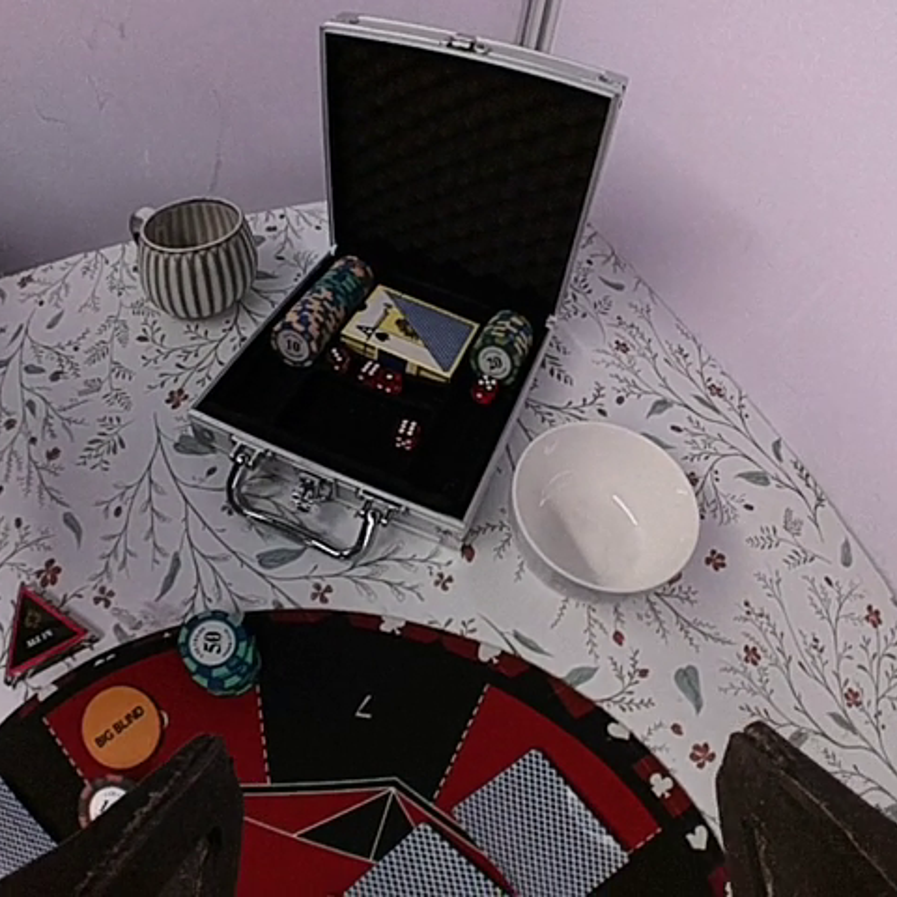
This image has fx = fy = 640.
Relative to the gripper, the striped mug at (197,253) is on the left.
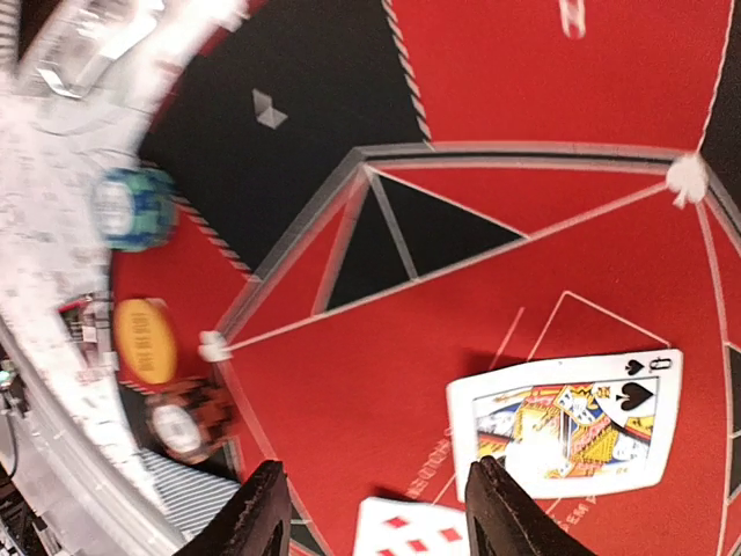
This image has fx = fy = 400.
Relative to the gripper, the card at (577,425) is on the right.
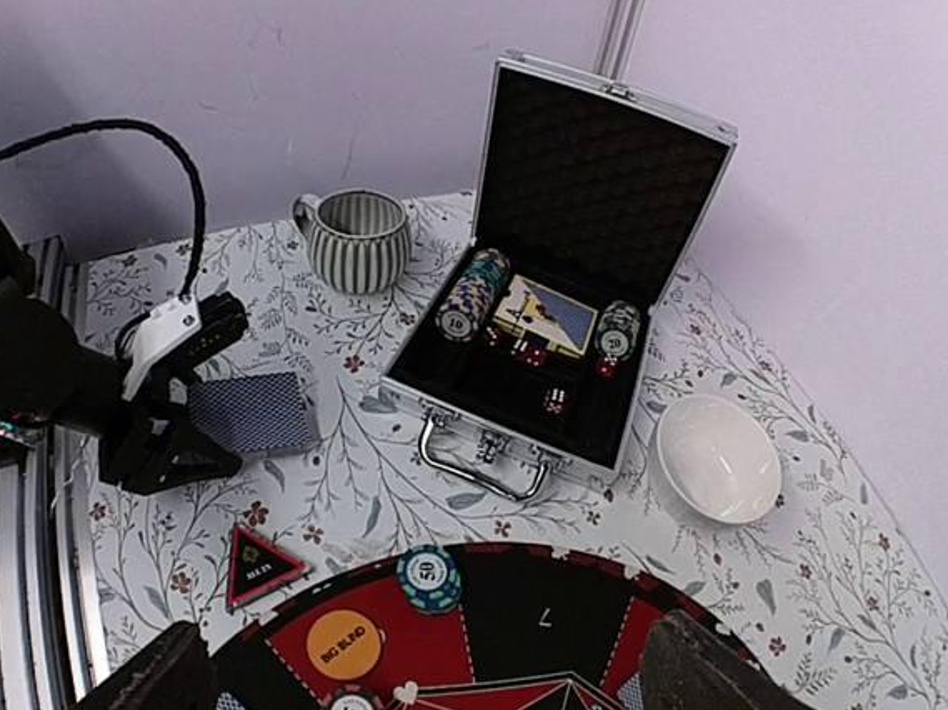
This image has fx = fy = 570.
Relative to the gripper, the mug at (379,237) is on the left.
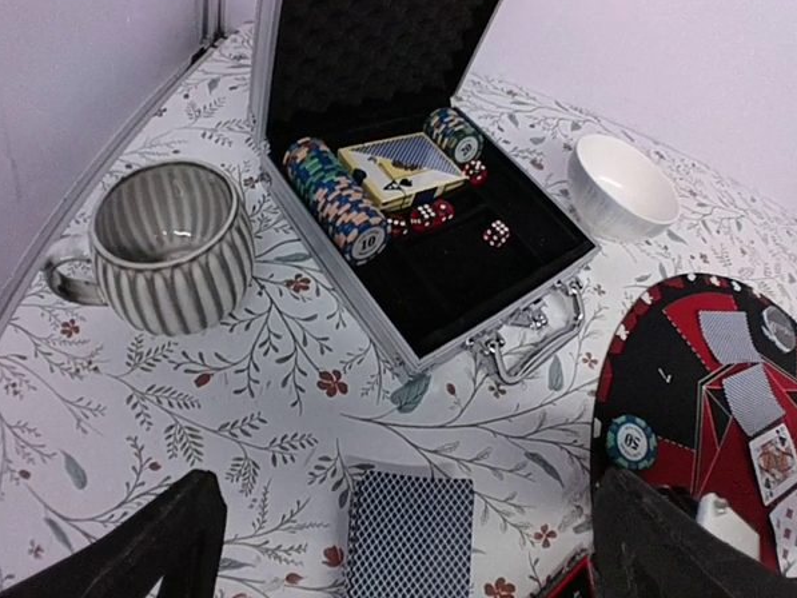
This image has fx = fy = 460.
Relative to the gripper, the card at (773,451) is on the right.
